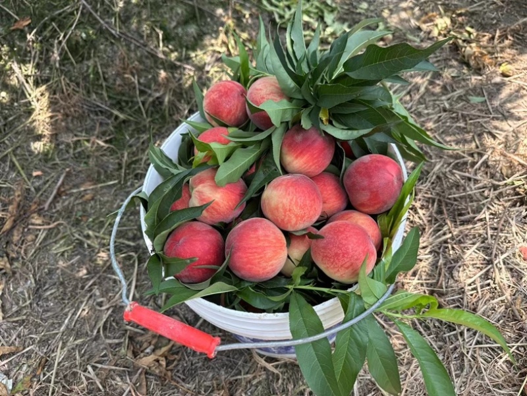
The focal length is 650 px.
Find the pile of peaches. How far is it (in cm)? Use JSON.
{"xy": [282, 201], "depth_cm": 76.4}
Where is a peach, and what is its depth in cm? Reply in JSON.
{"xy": [343, 251], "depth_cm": 73.5}
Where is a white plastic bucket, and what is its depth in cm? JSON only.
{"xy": [241, 318], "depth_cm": 73.5}
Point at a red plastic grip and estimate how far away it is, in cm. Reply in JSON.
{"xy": [172, 329], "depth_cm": 69.4}
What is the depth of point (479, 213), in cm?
103.3
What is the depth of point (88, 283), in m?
1.042
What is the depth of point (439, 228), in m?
1.042
